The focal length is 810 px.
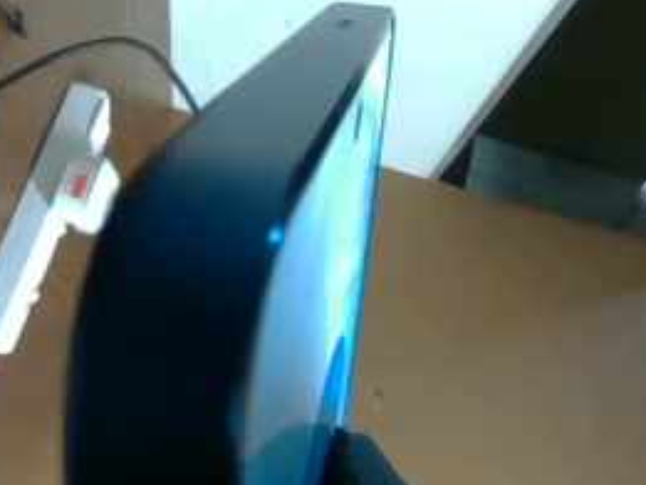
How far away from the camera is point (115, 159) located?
0.880m

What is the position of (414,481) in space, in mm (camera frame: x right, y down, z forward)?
(104, 280, 981)

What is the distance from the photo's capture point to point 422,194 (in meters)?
1.095

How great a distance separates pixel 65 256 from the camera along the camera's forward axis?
779 mm

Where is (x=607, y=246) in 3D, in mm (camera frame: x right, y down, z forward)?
(373, 3, 1103)

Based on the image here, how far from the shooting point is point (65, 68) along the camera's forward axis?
0.575 m

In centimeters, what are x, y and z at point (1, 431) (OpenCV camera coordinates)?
(-30.1, 17.6, 73.8)

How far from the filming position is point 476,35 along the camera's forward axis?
2.571 feet

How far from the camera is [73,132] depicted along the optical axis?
579 millimetres

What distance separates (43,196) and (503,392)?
663mm

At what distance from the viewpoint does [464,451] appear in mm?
999

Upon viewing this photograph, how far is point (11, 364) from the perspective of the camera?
69.6 cm

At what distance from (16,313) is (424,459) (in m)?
0.581

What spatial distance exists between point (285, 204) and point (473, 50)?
791mm

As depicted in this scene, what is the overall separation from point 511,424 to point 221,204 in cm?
101.4

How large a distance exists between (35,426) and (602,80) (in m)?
1.601

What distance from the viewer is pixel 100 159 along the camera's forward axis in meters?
0.567
